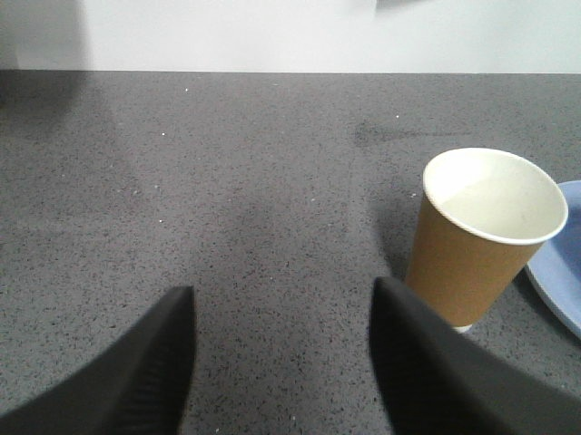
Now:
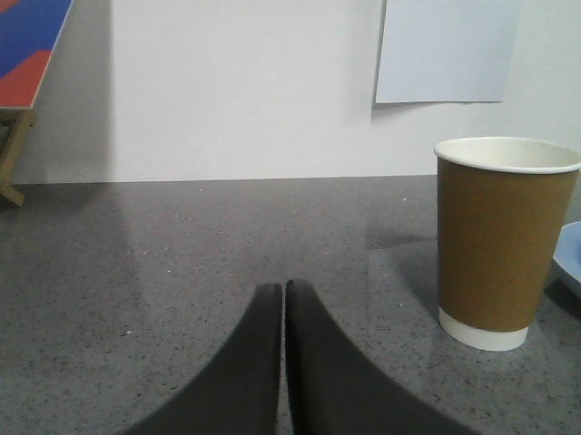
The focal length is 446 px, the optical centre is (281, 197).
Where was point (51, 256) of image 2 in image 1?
[43, 194]
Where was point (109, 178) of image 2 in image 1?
[87, 66]
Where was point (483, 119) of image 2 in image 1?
[499, 17]
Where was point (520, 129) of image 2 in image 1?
[537, 29]
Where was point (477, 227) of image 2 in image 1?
[448, 259]
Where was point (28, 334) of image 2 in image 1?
[39, 303]
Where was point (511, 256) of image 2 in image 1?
[473, 287]
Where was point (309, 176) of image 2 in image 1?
[302, 72]
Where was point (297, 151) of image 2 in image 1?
[290, 46]
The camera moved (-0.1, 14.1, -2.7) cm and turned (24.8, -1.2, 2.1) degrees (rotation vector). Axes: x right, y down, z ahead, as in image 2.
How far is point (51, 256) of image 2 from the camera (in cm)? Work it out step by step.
In image 1: (43, 194)
Lens distortion: small
With the camera's turn undone = (43, 194) rotated by (-24.8, 1.2, -2.1) degrees = (35, 408)
Parallax in y = 408 − 256 = 152 px
Pixels from centre = 408 − 197 = 211 px
Depth = (focal length × move down − pixels from centre × move ahead) ÷ parallax = (446 × 14.1 − 211 × (-2.7)) ÷ 152 = (6288.6 − (-569.7)) ÷ 152 = 6858.3 ÷ 152 = 45.1 cm
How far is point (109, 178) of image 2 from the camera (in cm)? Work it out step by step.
In image 1: (87, 66)
Lens distortion: small
With the camera's turn undone = (87, 66) rotated by (-24.8, 1.2, -2.1) degrees = (102, 270)
Parallax in y = 270 − 178 = 92 px
Pixels from centre = 270 − 197 = 73 px
Depth = (focal length × move down − pixels from centre × move ahead) ÷ parallax = (446 × 14.1 − 73 × (-2.7)) ÷ 92 = (6288.6 − (-197.1)) ÷ 92 = 6485.7 ÷ 92 = 70.5 cm
